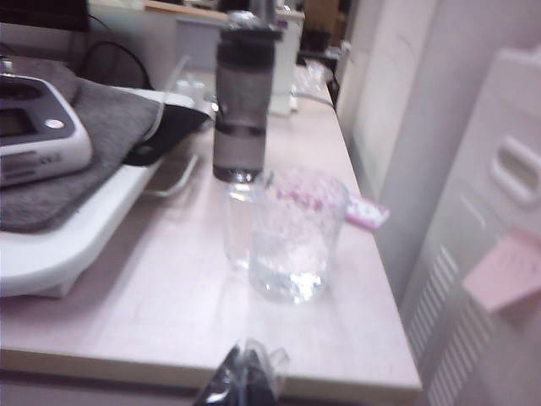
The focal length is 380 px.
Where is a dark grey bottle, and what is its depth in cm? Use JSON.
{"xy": [245, 57], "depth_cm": 43.1}
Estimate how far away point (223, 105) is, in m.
0.468
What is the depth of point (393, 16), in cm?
60.1
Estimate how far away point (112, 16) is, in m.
0.697
